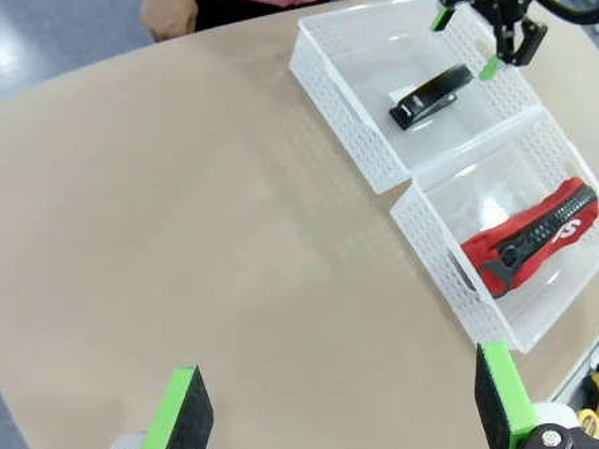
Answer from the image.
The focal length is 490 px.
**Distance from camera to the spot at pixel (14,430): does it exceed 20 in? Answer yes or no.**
yes

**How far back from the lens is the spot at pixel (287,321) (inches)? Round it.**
The distance between the lens and the spot at pixel (287,321) is 18 in.

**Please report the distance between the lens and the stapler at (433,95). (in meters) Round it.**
The camera is separated from the stapler at (433,95) by 0.58 m.

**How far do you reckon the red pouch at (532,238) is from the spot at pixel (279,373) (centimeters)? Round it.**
Measured point to point, the red pouch at (532,238) and the spot at pixel (279,373) are 29 cm apart.

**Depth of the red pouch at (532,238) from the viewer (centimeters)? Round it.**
From the lens, the red pouch at (532,238) is about 48 cm away.

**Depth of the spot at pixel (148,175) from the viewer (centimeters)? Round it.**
Relative to the camera, the spot at pixel (148,175) sits at a depth of 47 cm.

